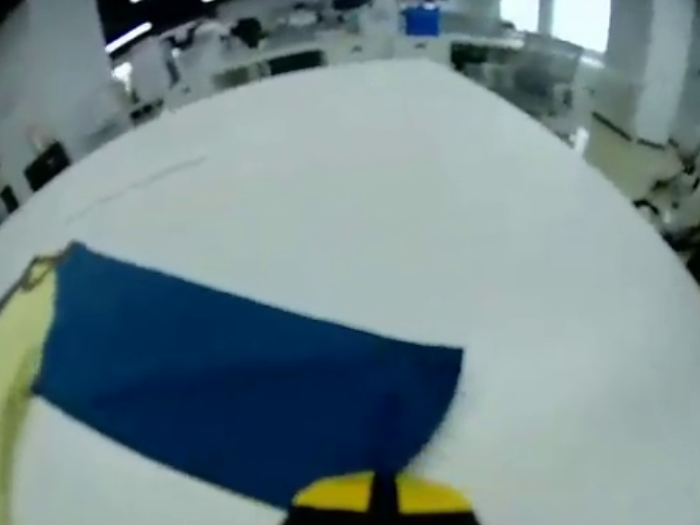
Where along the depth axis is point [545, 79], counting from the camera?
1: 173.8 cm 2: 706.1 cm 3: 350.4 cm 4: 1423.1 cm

1: 173.8 cm

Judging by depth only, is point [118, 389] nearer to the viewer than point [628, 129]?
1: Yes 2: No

1: Yes

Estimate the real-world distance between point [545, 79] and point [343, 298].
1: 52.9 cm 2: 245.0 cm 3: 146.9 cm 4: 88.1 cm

2: 245.0 cm

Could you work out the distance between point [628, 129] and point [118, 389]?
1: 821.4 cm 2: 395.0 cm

2: 395.0 cm

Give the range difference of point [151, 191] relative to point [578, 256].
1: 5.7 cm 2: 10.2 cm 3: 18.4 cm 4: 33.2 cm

3: 18.4 cm

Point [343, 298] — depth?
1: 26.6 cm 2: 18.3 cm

2: 18.3 cm

